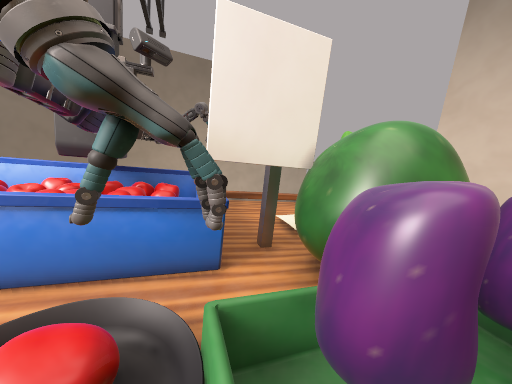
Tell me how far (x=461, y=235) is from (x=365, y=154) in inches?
13.64

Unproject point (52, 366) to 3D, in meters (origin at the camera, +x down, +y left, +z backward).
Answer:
(0.156, 0.182, -0.186)

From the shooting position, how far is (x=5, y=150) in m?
3.69

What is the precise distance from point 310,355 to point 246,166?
198.09 inches

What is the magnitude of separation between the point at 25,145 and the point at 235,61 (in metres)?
5.30

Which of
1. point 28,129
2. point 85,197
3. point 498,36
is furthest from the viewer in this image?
point 28,129

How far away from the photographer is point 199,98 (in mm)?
4585

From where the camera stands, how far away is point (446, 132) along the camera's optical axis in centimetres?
235.0

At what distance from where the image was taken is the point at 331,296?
0.600 feet

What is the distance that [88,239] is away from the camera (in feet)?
1.40

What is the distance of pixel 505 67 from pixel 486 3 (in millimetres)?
739

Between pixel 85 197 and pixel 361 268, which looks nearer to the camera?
pixel 361 268

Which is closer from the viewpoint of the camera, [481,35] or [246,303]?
[246,303]

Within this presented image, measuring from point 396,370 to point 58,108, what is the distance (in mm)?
756

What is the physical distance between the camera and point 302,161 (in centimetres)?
58.1

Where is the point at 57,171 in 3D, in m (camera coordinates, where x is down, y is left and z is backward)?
(-0.087, 0.843, -0.884)

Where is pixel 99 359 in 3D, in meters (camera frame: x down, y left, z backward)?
(0.165, 0.155, -0.206)

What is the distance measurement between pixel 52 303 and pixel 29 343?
24.0 centimetres

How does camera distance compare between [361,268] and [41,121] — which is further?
[41,121]

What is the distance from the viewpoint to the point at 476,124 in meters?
2.12

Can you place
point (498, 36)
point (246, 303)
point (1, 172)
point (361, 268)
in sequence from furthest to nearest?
1. point (498, 36)
2. point (1, 172)
3. point (246, 303)
4. point (361, 268)

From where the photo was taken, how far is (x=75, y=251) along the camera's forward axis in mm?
422

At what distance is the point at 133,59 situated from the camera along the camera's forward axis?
13.300 feet
